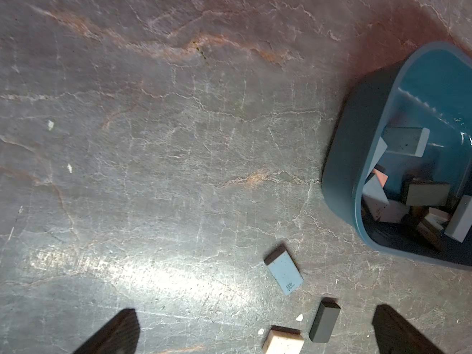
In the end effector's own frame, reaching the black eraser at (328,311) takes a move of 0.085 m to the right, 0.165 m down and 0.126 m forward.
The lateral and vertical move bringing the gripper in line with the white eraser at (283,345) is 0.031 m to the right and 0.184 m down.
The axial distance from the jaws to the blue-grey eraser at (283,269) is 0.120 m.
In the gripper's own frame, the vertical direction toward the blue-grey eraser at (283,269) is down.
